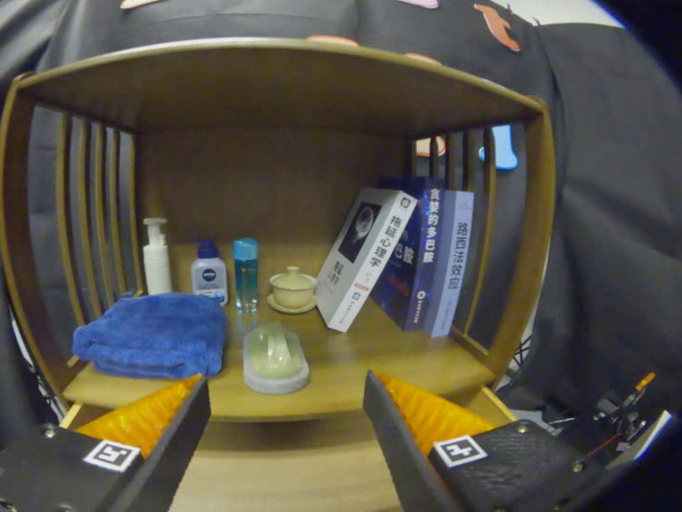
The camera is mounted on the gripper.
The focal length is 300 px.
**Depth difference? the spot at (252,412) vs. the spot at (108,463). Use cm. A rough figure will do. Reply in plain English.**
Compared with the spot at (108,463), the spot at (252,412) is farther from the lens by 21 cm.

**Next, the distance between the spot at (247,236) and the spot at (252,412). Use cm. A rough figure will do. Reply in plain English.**
A string stretched from the spot at (247,236) to the spot at (252,412) would measure 38 cm.

**What distance separates the spot at (301,74) from the camera? Use cm. A rough figure will do. Reply in plain English.**
The spot at (301,74) appears at a camera distance of 25 cm.

**Please determine whether the spot at (405,349) is closer to the camera than the spot at (64,128).**
No

**Measure the straight-line distance from the spot at (108,463) to the spot at (301,74). Use cm. A rough figure will do. Reply in plain English.**
The Euclidean distance from the spot at (108,463) to the spot at (301,74) measures 35 cm.

**how far past the spot at (62,231) is the spot at (247,236), depth-wise
Use cm. A rough figure will do. Reply in plain English.**
Along the optical axis, the spot at (247,236) lies beyond the spot at (62,231) by 32 cm.

**Using depth, how far is the spot at (62,231) from the spot at (64,128)? Use cm. A rough figure will do. Reply in plain English.**
The segment joining the spot at (62,231) and the spot at (64,128) has a length of 14 cm.

